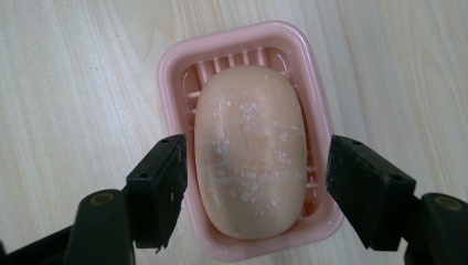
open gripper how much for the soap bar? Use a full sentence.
A gripper closing on the soap bar needs an opening of about 5.7 centimetres.
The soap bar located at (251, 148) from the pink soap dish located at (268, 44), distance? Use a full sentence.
The soap bar located at (251, 148) and the pink soap dish located at (268, 44) sit about 5.9 centimetres from each other.
